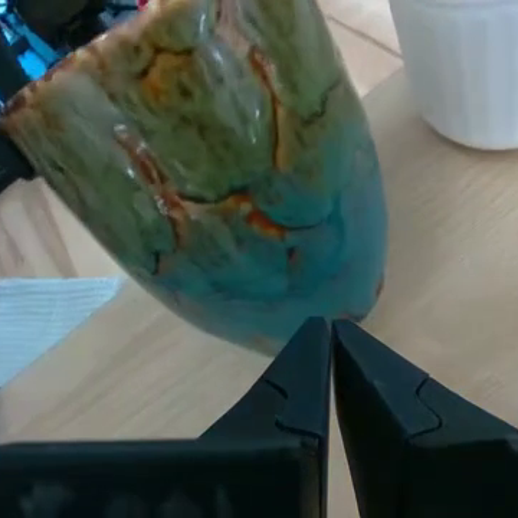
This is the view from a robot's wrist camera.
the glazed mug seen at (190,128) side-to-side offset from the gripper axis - 3.5 centimeters to the left
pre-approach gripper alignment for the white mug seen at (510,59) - 6.2 centimeters to the right / 6.3 centimeters up
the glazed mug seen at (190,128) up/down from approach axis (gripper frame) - 4.5 centimeters up
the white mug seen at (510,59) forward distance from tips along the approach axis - 7.7 centimeters
